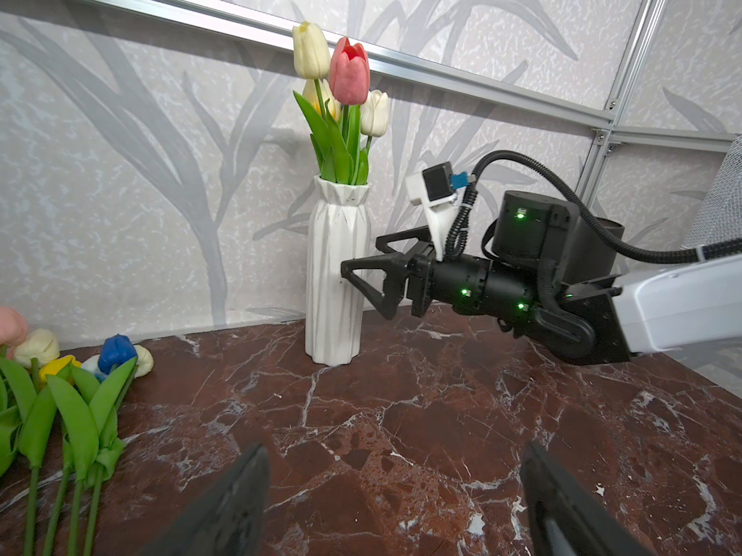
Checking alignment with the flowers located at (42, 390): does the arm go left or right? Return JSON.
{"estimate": "left"}
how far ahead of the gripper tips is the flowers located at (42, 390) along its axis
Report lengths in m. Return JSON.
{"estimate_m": 0.177}
